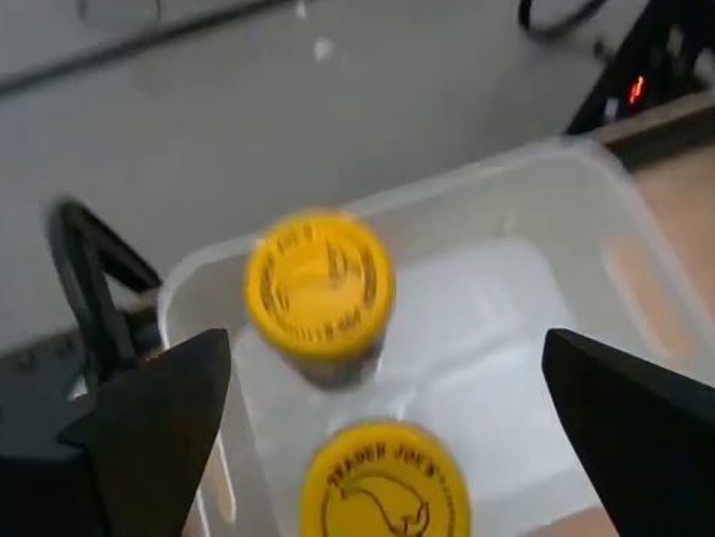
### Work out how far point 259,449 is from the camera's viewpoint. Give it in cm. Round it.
24 cm

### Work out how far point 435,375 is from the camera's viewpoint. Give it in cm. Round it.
25 cm

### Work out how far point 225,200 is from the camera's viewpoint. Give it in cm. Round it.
124 cm

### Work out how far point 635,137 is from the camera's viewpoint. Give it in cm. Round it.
28 cm

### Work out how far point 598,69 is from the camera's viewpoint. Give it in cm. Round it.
135 cm

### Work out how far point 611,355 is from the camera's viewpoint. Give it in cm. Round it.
9 cm

